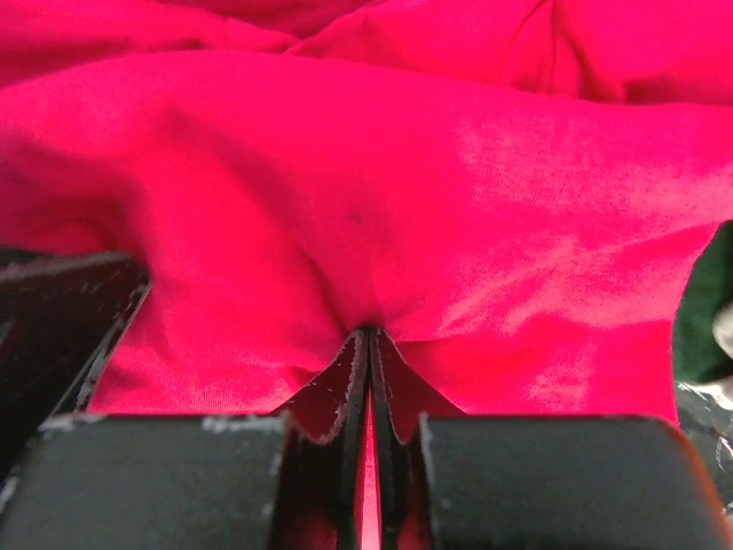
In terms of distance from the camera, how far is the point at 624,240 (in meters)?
0.119

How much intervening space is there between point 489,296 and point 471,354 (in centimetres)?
2.2

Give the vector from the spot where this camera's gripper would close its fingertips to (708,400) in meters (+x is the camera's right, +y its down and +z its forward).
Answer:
(0.154, 0.035, 0.051)

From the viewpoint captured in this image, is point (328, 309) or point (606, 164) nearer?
point (606, 164)

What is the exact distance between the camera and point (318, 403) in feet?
0.278

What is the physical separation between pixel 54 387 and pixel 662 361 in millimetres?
168

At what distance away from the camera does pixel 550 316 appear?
13.6 cm

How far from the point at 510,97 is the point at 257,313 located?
0.089 meters

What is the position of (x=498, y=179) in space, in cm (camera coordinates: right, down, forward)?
(3.1, -2.5, 11.0)

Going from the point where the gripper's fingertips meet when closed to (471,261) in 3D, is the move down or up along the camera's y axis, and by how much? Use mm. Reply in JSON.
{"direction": "up", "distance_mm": 24}

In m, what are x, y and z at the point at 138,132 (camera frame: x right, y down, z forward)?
(-0.057, -0.036, 0.109)

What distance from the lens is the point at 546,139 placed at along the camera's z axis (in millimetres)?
107

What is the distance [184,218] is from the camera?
0.121 m

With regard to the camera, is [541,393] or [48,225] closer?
[48,225]

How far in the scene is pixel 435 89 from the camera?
0.108 meters

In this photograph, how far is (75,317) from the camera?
4.09 inches

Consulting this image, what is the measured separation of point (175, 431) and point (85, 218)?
0.376 ft

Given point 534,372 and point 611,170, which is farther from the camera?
point 534,372

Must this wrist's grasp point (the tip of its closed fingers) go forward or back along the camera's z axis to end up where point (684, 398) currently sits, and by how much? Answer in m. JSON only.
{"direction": "forward", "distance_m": 0.051}

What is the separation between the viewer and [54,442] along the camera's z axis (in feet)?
0.108

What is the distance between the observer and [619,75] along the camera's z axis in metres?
0.111

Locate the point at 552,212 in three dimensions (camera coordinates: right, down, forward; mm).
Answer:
(46, -17, 113)

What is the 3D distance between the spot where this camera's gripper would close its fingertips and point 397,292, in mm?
32
